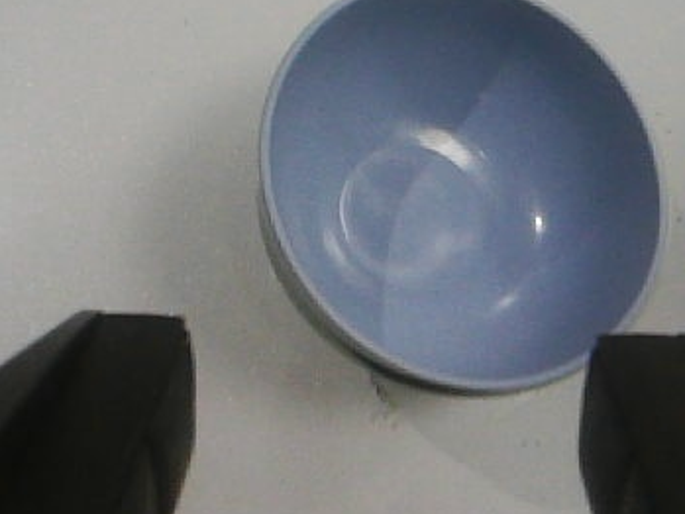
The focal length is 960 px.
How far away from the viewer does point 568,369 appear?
273mm

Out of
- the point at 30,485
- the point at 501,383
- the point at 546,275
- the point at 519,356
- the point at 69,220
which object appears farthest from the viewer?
the point at 69,220

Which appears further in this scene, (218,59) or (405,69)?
(218,59)

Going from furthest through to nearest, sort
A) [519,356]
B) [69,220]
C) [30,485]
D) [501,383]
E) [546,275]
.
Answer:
[69,220], [546,275], [519,356], [501,383], [30,485]

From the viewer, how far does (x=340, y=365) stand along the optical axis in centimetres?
34.8

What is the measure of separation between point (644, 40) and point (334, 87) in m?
0.14

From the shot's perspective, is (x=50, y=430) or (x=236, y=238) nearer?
(x=50, y=430)

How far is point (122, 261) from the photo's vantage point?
1.164 ft

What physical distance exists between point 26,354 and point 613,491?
2.44 inches

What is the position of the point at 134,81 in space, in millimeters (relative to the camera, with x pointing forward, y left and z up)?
(373, 80, 68)

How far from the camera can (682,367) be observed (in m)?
0.10

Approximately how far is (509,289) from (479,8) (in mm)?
98

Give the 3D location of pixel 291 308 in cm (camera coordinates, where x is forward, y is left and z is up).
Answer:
(35.2, 1.8, -1.9)

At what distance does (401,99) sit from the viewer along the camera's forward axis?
347 millimetres

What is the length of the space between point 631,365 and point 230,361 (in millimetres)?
255

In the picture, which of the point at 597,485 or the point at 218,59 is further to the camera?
the point at 218,59

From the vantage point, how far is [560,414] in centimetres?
34.6

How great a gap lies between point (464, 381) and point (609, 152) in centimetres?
10.3

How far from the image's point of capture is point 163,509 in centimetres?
10.5

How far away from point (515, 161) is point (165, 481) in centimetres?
26.5

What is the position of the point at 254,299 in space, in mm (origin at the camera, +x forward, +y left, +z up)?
(353, 32, -15)

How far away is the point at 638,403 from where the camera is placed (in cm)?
9.7

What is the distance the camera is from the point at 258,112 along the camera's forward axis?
37.2 cm
